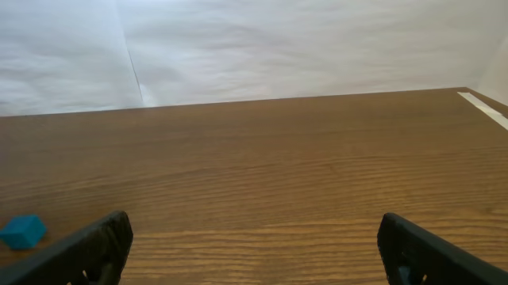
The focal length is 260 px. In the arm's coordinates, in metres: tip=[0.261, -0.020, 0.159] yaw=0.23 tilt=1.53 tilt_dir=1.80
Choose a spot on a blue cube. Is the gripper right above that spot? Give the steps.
Blue cube: pixel (22, 231)
Going straight down, the gripper lands: below the picture
Gap right in the picture ≈ -0.268 m
Gap up in the picture ≈ 0.126 m
Picture right, in the arm's axes = (cos(yaw), sin(yaw)) = (cos(0.23), sin(0.23)) = (0.974, 0.228)
Picture up, in the arm's axes = (-sin(yaw), cos(yaw)) = (-0.228, 0.974)
Move = gap right · picture right + gap up · picture up = -0.268 · (0.974, 0.228) + 0.126 · (-0.228, 0.974) = (-0.290, 0.062) m
New position = tip + move = (0.261, -0.020) + (-0.290, 0.062) = (-0.029, 0.042) m
Distance to move = √((-0.290)² + 0.062²) = 0.297 m
Lined up (within 0.02 m)? 0.297 ≥ 0.02, so no
